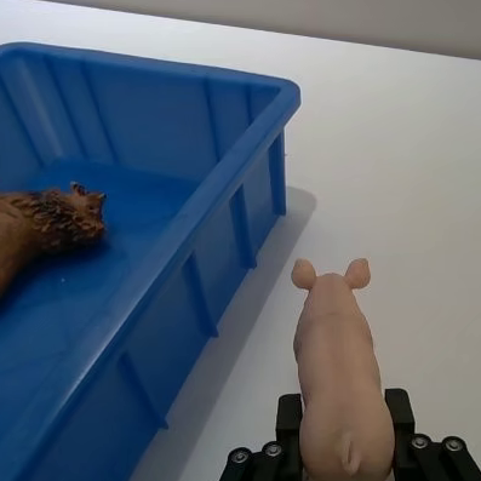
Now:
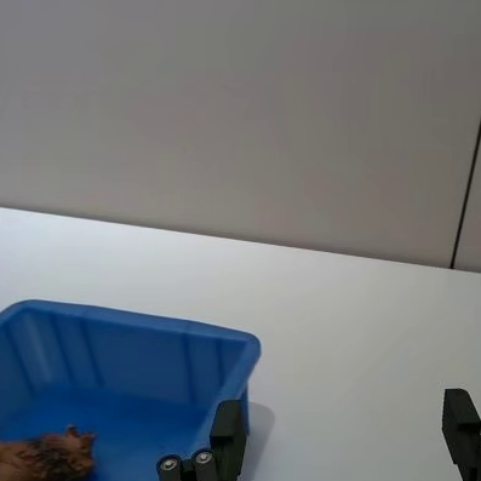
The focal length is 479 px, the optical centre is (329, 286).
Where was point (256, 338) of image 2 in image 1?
[294, 84]
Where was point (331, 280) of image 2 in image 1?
[388, 75]
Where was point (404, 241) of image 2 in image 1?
[479, 33]
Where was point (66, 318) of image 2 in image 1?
[64, 62]
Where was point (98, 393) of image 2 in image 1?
[114, 169]
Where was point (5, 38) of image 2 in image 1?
out of view
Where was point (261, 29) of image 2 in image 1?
out of view
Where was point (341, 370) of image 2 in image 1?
[396, 162]
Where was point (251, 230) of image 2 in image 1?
[294, 23]
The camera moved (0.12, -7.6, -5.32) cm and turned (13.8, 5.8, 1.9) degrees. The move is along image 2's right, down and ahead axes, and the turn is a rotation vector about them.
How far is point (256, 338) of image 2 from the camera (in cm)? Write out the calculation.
Same point in image 1: (294, 84)
Lens distortion: small
Without the rotation = (294, 84) rotated by (-13.8, -5.8, -1.9) degrees = (244, 210)
Parallax in y = 210 - 338 = -128 px
Pixels from centre = 210 - 286 = -76 px
Depth = (focal length * move down - pixels from centre * move ahead) / parallax = (479 * (-7.6) - (-76) * (-5.32)) / (-128) = (-3640.4 - 404.32) / (-128) = -4044.72 / (-128) = 31.6 cm
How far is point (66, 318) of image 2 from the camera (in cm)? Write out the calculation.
Same point in image 1: (64, 62)
Lens distortion: small
Without the rotation = (64, 62) rotated by (-13.8, -5.8, -1.9) degrees = (15, 191)
Parallax in y = 191 - 318 = -127 px
Pixels from centre = 191 - 286 = -95 px
Depth = (focal length * move down - pixels from centre * move ahead) / parallax = (479 * (-7.6) - (-95) * (-5.32)) / (-127) = (-3640.4 - 505.4) / (-127) = -4145.8 / (-127) = 32.6 cm
